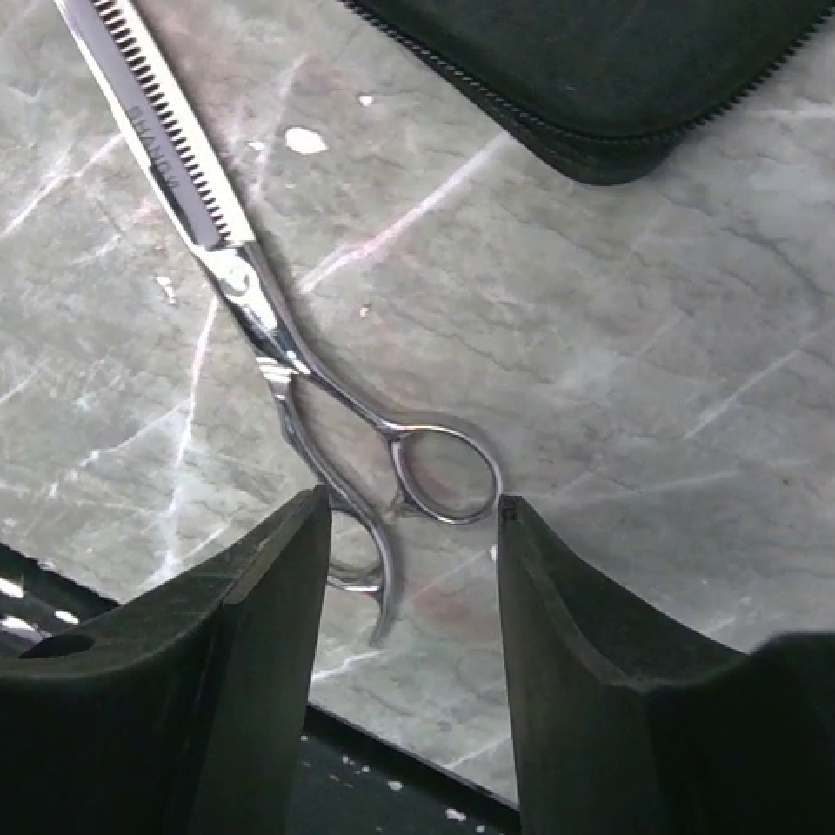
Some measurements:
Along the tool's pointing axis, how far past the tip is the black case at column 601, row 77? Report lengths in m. 0.055 metres in the pointing direction.
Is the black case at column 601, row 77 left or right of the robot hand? I'm going with right.
